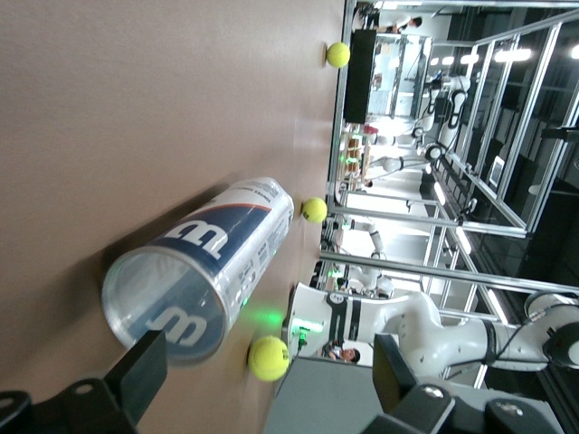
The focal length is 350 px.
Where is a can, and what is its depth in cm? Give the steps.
Location: (185, 284)
Opposite edges: (176, 225), (235, 317)
Size in the image = sqrt((235 - 176)^2 + (317 - 225)^2) = 109 px
Real size: about 7.0 cm
Depth = focal length * real size / size in the image = 350 * 7.0 / 109 = 22.5 cm
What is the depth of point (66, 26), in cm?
15.4
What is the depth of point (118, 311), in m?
0.20
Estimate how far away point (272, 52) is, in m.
0.48
